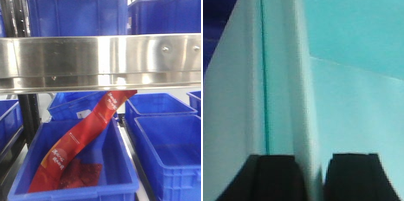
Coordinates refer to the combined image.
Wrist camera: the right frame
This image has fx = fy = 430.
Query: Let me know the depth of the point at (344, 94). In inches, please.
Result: 11 in
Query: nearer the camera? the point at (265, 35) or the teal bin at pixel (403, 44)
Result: the point at (265, 35)
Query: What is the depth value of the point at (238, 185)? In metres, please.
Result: 0.10 m
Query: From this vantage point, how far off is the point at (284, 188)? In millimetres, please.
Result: 101 mm
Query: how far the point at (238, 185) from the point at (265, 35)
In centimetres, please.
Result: 9 cm
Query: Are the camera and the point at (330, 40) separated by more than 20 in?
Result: no
